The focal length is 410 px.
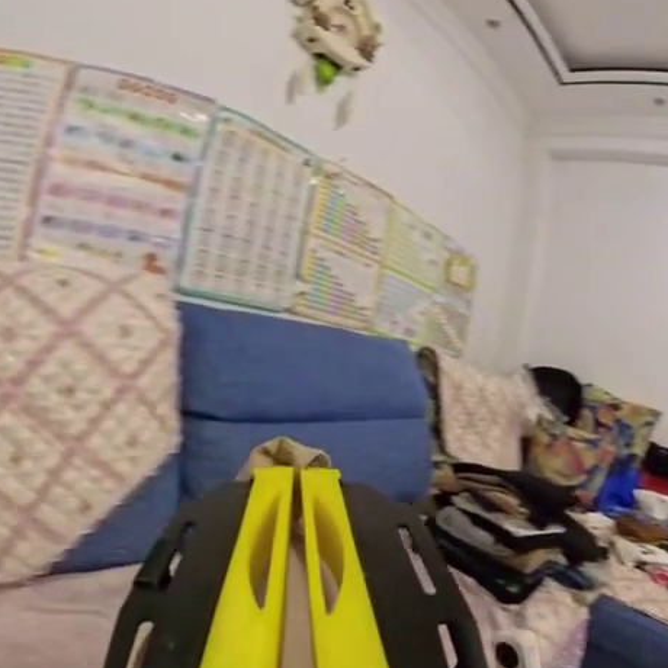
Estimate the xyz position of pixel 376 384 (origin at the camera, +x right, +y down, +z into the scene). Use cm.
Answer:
(16.2, 18.3, 154.0)

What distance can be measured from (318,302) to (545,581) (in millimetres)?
1479

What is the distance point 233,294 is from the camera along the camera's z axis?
1.568 meters

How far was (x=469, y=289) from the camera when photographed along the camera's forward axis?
2815mm

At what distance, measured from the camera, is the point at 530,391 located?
280.6cm

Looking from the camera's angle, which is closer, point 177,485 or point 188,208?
point 177,485

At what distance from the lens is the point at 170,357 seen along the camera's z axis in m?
0.974

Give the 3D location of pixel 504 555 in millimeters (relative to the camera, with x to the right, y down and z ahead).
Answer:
(538, 632, 1049)

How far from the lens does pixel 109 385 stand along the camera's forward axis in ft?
2.680

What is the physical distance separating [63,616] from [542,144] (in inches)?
168.04

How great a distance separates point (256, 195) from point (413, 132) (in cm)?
112.8

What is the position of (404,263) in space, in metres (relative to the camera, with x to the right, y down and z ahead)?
(0.383, -0.397, 2.282)

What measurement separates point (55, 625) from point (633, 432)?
309.8cm

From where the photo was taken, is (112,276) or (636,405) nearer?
(112,276)

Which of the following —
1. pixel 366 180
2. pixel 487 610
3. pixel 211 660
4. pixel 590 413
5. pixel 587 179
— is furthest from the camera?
pixel 587 179

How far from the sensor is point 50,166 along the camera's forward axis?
1.045 metres

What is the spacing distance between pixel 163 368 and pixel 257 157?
1.012 meters

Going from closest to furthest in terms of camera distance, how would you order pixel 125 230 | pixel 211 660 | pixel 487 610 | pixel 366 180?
pixel 211 660, pixel 487 610, pixel 125 230, pixel 366 180

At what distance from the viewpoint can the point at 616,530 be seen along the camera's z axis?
1673 millimetres

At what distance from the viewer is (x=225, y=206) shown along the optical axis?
1.511 meters

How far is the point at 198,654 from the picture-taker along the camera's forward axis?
53 millimetres

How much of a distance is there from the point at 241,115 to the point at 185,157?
30.9cm
